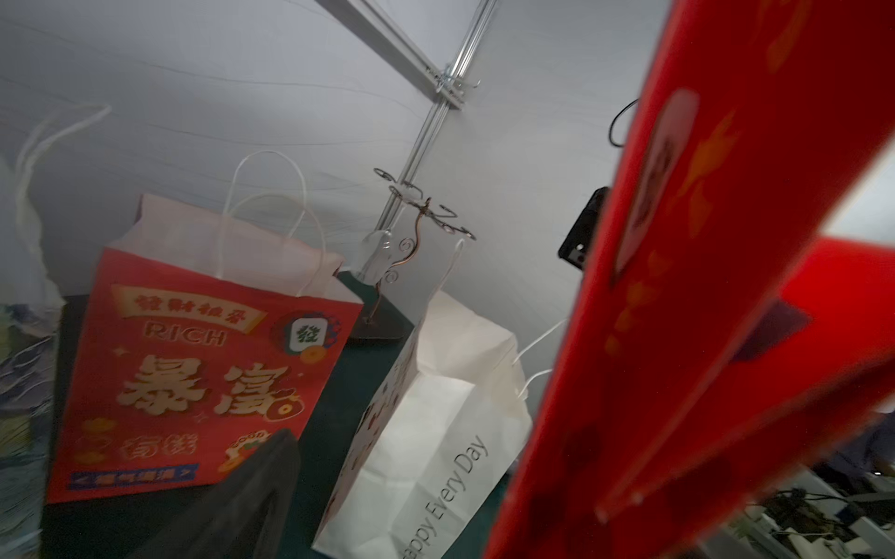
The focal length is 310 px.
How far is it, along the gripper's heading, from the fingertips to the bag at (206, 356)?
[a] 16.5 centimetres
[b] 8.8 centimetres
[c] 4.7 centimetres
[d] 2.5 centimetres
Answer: a
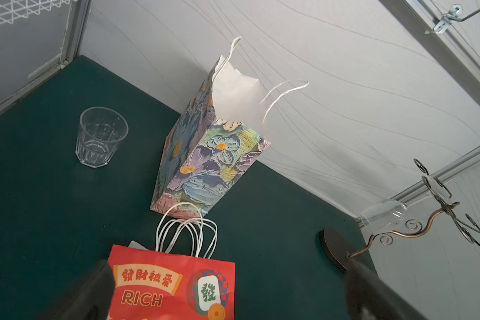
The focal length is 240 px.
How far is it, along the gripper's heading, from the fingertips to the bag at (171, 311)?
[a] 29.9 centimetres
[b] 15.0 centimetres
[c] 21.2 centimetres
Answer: b
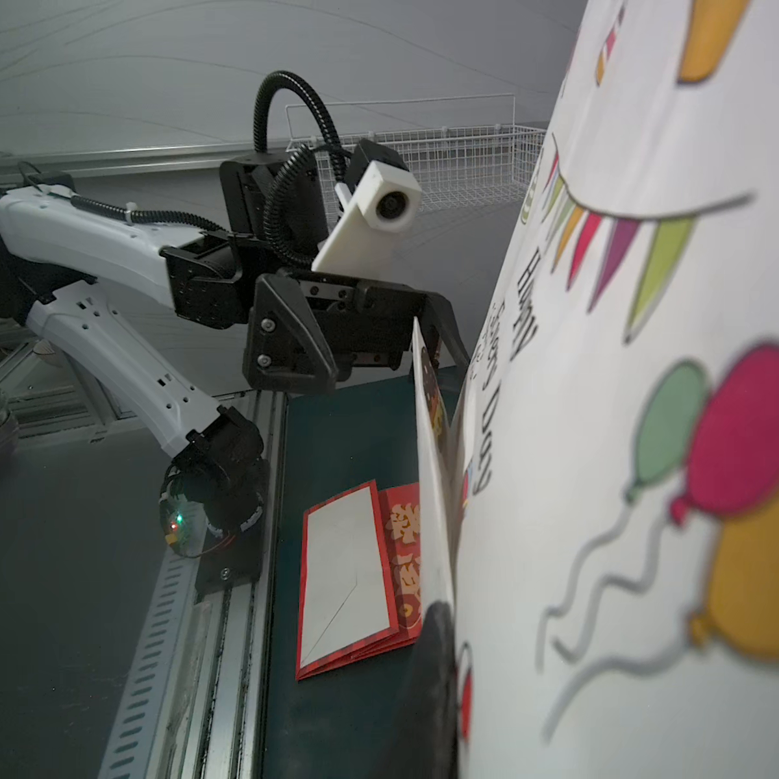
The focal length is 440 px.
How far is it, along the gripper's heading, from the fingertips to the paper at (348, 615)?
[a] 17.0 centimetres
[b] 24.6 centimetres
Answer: b
